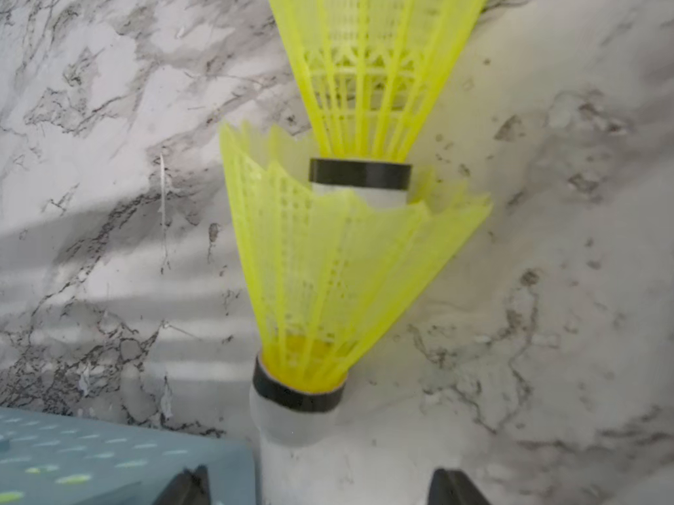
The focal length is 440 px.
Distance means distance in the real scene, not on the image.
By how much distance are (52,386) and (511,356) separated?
0.204 meters

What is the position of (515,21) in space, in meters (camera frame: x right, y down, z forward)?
(0.046, -0.057, 0.119)

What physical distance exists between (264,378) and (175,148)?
106 millimetres

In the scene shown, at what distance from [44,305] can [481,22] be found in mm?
222

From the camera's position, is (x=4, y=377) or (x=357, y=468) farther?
(x=4, y=377)

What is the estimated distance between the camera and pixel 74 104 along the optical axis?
214 millimetres

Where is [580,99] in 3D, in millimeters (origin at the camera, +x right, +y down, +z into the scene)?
(58, -34, 111)

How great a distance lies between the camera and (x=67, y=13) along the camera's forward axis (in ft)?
0.743

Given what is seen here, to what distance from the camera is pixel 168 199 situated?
176 mm

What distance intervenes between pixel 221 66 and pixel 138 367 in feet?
0.385

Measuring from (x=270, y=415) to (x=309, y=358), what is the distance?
2.1cm

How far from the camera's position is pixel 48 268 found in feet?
0.695

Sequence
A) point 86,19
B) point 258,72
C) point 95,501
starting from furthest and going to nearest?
point 86,19, point 258,72, point 95,501

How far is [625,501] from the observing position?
10.0 cm

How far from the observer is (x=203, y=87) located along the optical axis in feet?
0.565

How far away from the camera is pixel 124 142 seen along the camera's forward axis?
0.193 m

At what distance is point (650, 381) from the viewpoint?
0.099 meters

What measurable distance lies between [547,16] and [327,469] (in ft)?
0.427

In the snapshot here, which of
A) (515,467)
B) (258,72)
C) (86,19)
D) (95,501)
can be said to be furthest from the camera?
(86,19)

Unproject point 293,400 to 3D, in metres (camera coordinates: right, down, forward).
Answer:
(-0.012, 0.035, 0.111)

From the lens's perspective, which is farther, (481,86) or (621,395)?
(481,86)

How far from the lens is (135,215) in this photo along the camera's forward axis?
18.4cm

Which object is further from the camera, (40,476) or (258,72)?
(258,72)
